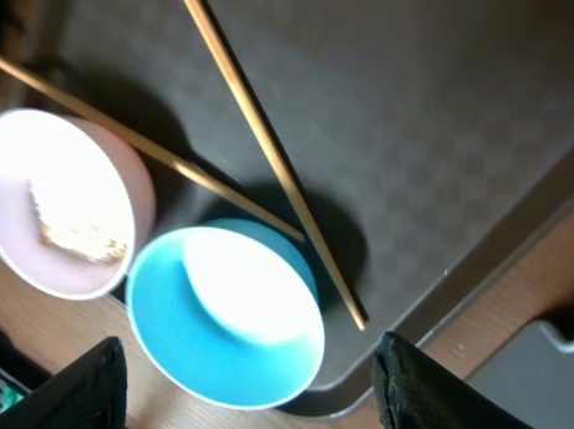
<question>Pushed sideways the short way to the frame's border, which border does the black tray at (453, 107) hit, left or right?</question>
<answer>Right.</answer>
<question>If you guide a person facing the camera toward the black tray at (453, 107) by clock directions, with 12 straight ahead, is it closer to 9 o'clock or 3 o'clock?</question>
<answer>9 o'clock.</answer>
